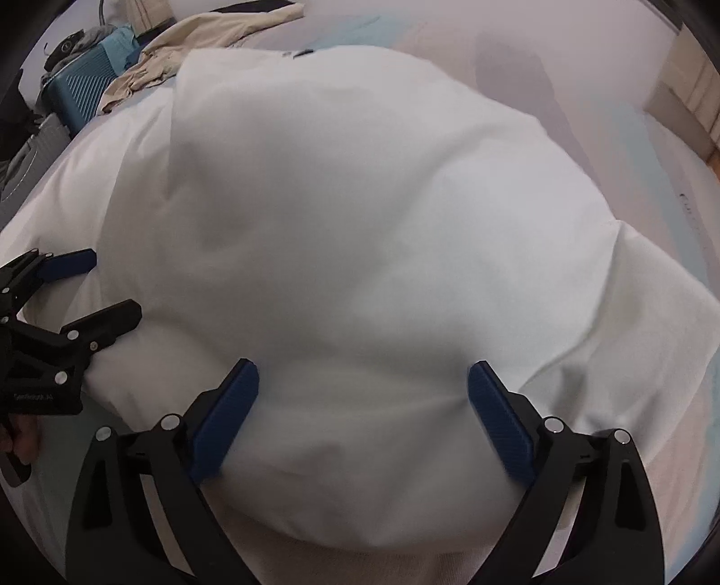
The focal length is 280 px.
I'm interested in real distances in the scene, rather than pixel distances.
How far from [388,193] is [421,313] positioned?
0.206 feet

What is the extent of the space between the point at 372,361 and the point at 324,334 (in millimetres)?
24

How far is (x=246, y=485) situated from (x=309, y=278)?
0.328 feet

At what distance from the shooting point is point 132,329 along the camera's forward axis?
113 millimetres

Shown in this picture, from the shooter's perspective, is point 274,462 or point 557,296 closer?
point 274,462

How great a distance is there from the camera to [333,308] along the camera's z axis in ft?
0.398

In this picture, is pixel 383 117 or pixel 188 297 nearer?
pixel 188 297

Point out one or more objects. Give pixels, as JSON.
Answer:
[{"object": "bed", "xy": [675, 189]}]

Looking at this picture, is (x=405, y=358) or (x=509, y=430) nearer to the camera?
(x=509, y=430)

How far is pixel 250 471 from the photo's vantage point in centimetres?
9.5

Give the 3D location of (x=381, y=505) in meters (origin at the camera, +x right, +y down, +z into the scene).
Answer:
(0.006, 0.088, 0.092)

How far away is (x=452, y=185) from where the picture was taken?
0.140 m

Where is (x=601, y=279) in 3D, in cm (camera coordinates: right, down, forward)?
(15.7, -1.0, 13.8)

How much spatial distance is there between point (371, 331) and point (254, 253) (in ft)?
0.222

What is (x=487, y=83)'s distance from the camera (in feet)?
0.932

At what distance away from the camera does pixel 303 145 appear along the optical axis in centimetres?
13.8

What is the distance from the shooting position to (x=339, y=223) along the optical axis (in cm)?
13.1

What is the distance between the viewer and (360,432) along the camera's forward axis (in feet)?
0.344
